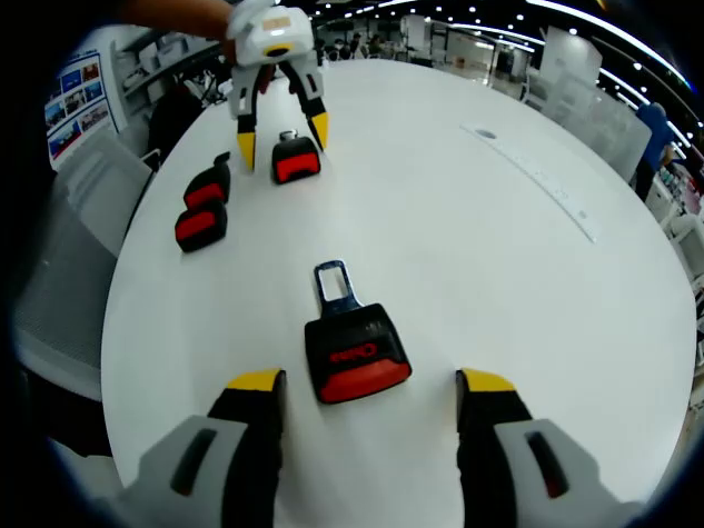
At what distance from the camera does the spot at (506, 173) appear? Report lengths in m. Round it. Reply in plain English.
The depth of the spot at (506, 173) is 0.24 m.
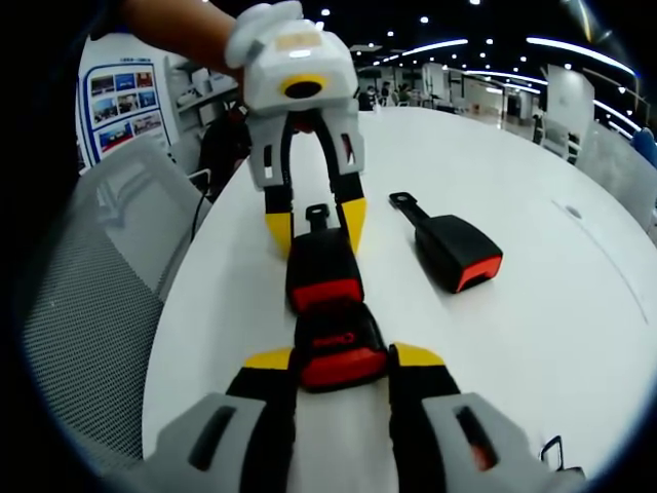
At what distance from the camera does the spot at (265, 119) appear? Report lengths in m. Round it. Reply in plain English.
The depth of the spot at (265, 119) is 0.14 m.
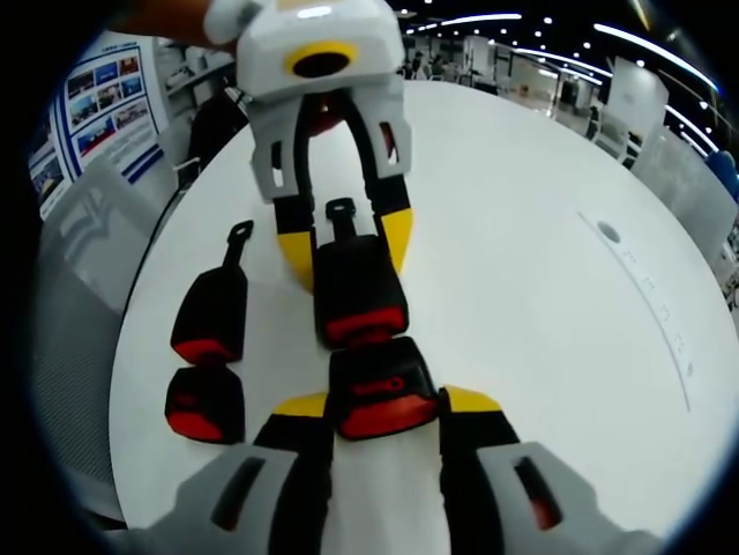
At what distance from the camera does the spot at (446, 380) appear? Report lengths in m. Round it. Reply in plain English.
The depth of the spot at (446, 380) is 0.13 m.
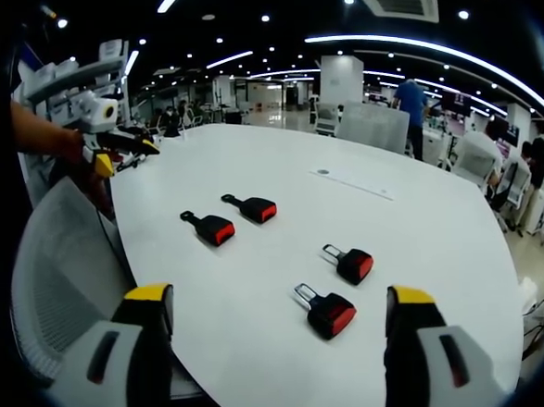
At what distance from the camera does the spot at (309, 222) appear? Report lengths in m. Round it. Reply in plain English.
The depth of the spot at (309, 222) is 0.40 m.
